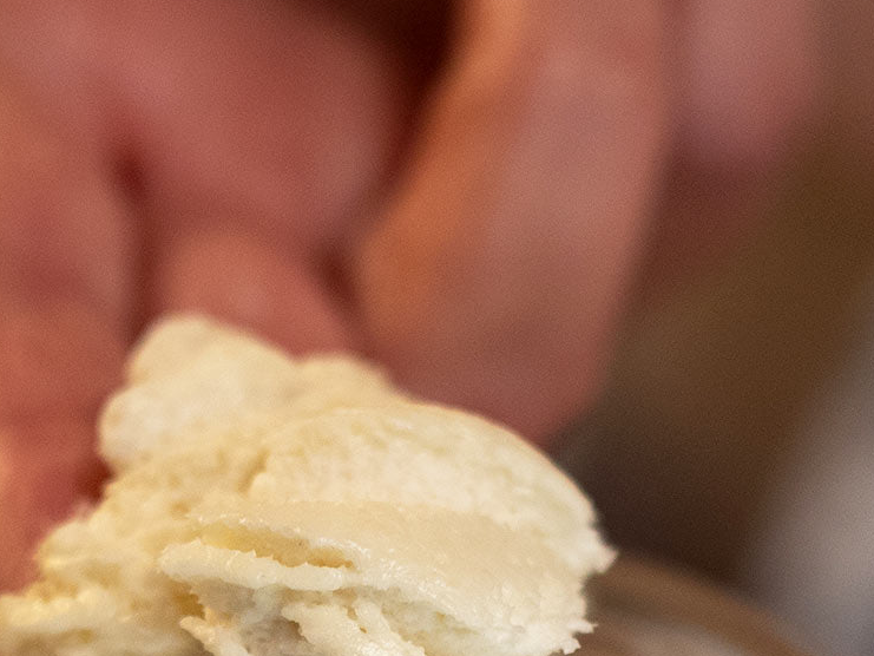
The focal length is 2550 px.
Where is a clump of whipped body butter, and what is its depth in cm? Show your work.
Pixel: (303, 588)
Edge pixels: (40, 563), (583, 609)
Size in the image = √((583 - 40)² + (609 - 563)²) = 545 px
Real size ≈ 3.6 cm
Depth = focal length · real size / size in the image = 2550 · 3.6 / 545 = 16.8 cm
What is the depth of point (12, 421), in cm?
19.9
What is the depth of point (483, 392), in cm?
23.6
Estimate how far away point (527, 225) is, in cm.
22.7
